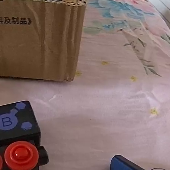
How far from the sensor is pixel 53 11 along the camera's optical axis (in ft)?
0.47

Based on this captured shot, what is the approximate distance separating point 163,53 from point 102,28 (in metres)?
0.08

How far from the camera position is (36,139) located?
13.2 centimetres

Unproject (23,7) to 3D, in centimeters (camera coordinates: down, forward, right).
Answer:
(-5.2, 13.9, -3.9)

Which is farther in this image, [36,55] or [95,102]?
[95,102]

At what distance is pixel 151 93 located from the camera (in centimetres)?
20.8

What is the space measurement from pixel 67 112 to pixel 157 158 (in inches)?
3.16

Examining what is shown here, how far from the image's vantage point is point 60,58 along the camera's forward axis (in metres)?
0.17

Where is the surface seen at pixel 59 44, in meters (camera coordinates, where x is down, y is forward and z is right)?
(-0.030, 0.162, -0.018)

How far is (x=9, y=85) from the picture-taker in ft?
0.60

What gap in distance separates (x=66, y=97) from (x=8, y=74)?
0.05m

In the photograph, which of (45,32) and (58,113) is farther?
(58,113)

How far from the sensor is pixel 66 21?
14.9cm

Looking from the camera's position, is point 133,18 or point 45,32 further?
point 133,18

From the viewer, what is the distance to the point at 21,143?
12.1 centimetres

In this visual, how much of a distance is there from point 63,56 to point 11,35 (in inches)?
1.66

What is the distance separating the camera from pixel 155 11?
34.8 centimetres
